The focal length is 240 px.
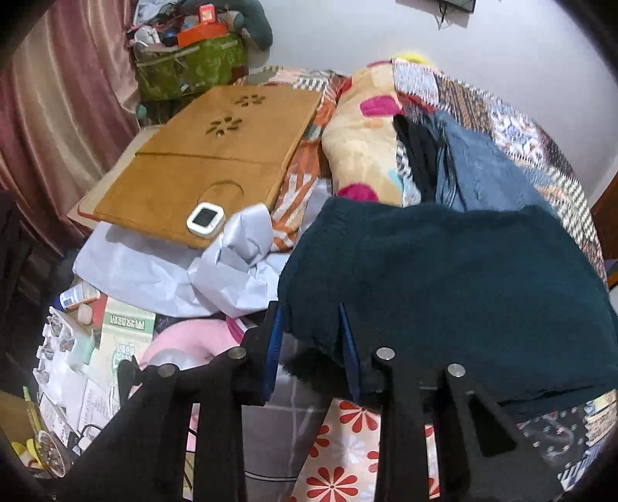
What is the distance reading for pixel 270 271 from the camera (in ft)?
0.936

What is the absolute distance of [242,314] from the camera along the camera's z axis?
0.829ft

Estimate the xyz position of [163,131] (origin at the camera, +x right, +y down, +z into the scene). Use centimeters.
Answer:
(-32.1, -25.7, 40.2)

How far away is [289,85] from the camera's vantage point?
606mm

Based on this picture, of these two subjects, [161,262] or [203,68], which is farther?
[203,68]

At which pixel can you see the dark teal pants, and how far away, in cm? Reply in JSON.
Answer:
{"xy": [443, 285], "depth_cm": 12.3}

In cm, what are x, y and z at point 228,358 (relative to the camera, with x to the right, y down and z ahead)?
(-2.8, 3.7, 7.1)

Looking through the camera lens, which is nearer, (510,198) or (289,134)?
(510,198)

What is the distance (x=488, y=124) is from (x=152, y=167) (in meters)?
0.813

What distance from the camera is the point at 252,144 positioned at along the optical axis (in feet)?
1.230

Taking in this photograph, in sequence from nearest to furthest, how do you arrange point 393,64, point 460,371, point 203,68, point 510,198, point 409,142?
point 460,371
point 510,198
point 409,142
point 393,64
point 203,68

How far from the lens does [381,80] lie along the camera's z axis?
0.490 metres

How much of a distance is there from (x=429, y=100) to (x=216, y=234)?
0.563 m

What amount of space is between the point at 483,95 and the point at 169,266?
0.958 meters

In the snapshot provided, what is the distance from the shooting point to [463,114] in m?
0.454

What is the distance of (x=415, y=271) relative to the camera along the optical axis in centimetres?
12.8

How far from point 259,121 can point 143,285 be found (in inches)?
14.80

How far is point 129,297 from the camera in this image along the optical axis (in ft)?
1.001
